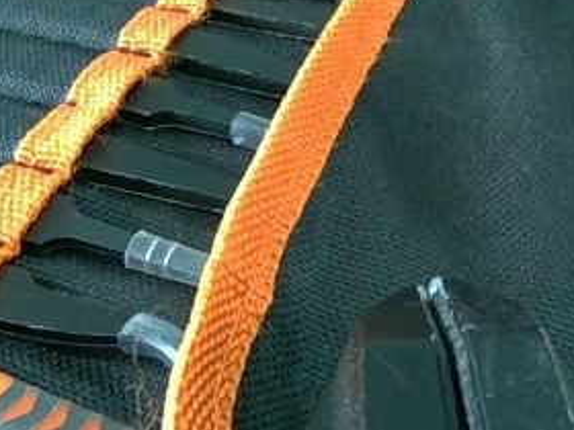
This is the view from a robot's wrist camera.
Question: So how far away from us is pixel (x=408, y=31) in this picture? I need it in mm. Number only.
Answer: 145

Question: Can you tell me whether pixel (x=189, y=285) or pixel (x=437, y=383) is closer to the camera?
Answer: pixel (x=437, y=383)

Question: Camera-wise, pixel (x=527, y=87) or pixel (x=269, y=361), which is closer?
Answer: pixel (x=269, y=361)

